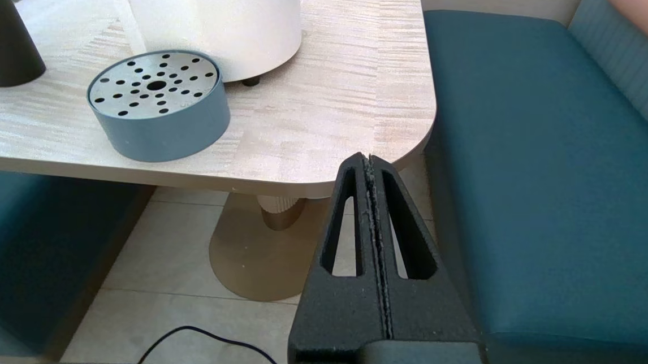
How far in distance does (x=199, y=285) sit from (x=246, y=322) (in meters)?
0.184

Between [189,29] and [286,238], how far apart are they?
0.846m

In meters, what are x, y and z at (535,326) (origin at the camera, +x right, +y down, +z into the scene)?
(0.316, 0.216, 0.529)

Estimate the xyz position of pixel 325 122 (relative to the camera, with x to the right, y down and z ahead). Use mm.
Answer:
(2, -63, 383)

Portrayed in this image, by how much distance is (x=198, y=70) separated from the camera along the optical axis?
0.357 m

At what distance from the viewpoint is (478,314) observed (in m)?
0.586

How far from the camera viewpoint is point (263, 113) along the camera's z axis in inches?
15.67

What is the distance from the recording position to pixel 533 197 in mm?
680

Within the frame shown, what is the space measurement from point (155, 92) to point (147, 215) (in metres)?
1.006

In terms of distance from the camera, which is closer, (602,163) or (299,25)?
(299,25)

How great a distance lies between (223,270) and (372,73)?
818 millimetres

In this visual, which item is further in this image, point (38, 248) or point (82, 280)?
point (82, 280)

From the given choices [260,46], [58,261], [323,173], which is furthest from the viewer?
[58,261]

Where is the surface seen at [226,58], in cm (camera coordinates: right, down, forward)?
(-10.5, -13.3, 39.1)

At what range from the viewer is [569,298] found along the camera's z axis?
54.6cm

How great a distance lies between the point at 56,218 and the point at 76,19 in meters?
0.463

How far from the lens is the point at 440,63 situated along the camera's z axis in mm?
1028

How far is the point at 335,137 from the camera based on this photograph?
0.367 metres

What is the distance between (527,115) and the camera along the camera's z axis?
0.853 metres

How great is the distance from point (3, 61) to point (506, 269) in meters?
0.738

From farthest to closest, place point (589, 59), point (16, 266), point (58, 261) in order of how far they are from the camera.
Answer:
point (589, 59) → point (58, 261) → point (16, 266)

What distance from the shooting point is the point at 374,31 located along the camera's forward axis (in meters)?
0.530

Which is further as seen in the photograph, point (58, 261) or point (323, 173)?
point (58, 261)
